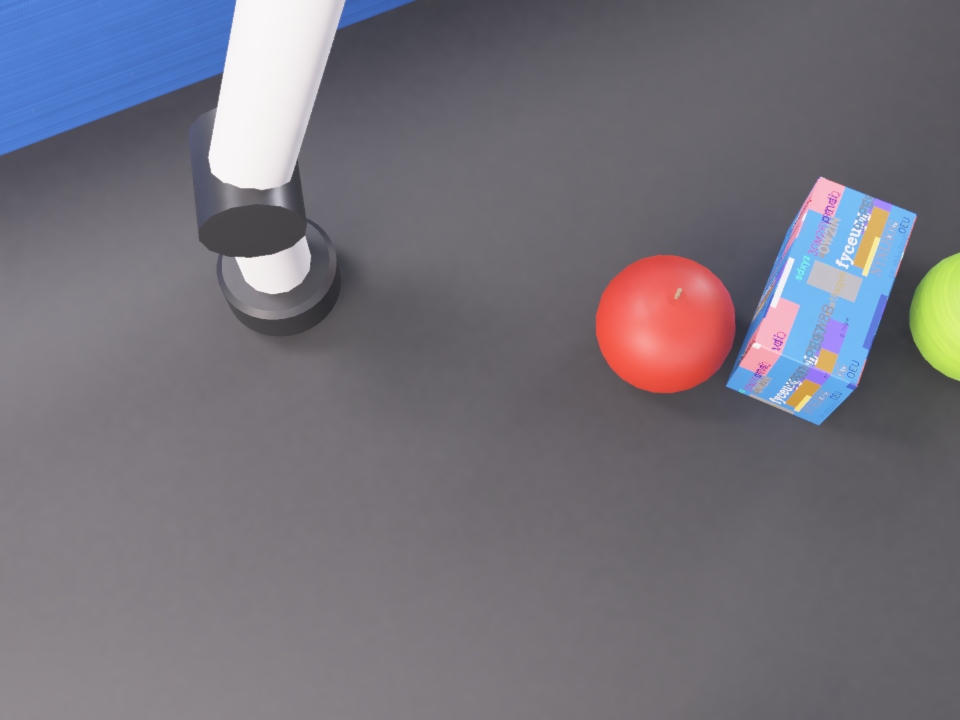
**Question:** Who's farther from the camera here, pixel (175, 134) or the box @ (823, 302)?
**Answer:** pixel (175, 134)

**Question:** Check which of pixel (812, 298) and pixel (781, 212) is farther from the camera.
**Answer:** pixel (781, 212)

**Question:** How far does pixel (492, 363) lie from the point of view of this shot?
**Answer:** 69.1 cm

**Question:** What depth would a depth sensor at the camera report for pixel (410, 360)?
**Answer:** 69.1 cm

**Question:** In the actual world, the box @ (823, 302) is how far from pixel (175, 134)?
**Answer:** 44.6 cm

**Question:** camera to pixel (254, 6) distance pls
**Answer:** 44.5 cm

